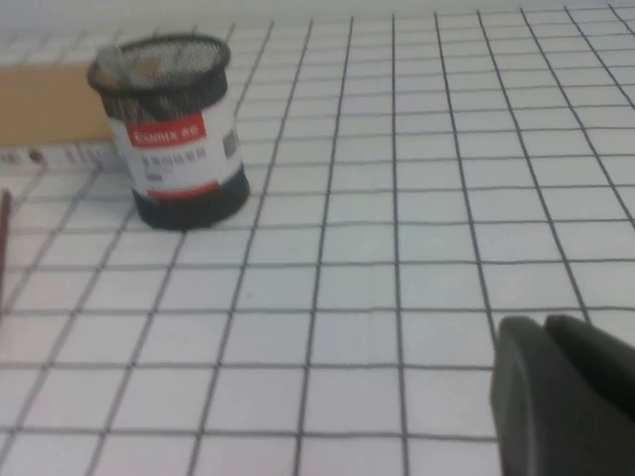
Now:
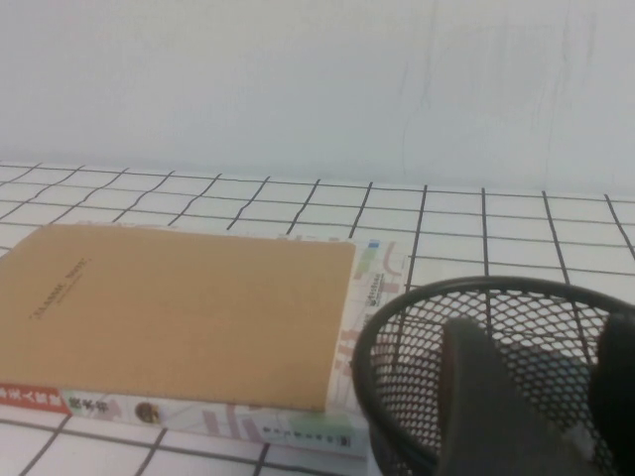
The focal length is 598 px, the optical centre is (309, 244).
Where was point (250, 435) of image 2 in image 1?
[94, 163]
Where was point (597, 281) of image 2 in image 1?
[318, 73]
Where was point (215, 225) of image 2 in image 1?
hidden
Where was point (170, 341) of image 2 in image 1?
[46, 126]
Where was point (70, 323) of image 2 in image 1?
out of view
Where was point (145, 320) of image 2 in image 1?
[31, 119]
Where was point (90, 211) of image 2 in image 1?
out of view
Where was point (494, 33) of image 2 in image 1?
out of view
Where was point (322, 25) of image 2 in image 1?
out of view
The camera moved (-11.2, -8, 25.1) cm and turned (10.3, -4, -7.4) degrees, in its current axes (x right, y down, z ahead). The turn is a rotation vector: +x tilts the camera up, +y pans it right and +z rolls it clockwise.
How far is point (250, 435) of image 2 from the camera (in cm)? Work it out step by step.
In image 1: (94, 163)
Lens distortion: small
With the camera's turn undone = (94, 163) rotated by (-10.3, 4, 7.4) degrees = (147, 248)
Disparity in y = 248 − 435 = -187 px
Pixels from centre = 248 − 244 = 4 px
Depth = (focal length × move down − pixels from centre × move ahead) ÷ disparity = (598 × (-8) − 4 × 25.1) ÷ (-187) = (-4784 − 100.4) ÷ (-187) = -4884.4 ÷ (-187) = 26.1 cm
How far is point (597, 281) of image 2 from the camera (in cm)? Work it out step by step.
In image 1: (318, 73)
Lens distortion: small
With the camera's turn undone = (318, 73) rotated by (-10.3, 4, 7.4) degrees = (373, 189)
Disparity in x = 373 − 597 = -224 px
Pixels from centre = 373 − 309 = 64 px
Depth = (focal length × move right − pixels from centre × move ahead) ÷ disparity = (598 × (-11.2) − 64 × 25.1) ÷ (-224) = (-6697.6 − 1606.4) ÷ (-224) = -8304 ÷ (-224) = 37.1 cm
